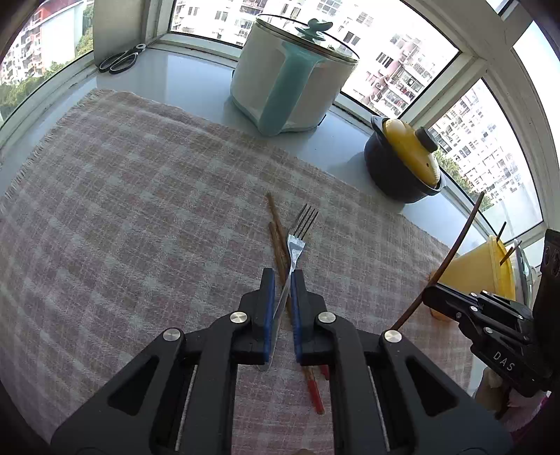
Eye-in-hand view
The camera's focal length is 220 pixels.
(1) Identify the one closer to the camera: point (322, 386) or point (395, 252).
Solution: Point (322, 386)
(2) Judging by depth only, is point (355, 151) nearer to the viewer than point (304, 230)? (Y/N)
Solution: N
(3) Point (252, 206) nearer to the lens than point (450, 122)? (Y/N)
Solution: Y
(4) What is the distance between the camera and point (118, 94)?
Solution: 23.1 centimetres
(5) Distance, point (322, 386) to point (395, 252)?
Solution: 21.8 centimetres
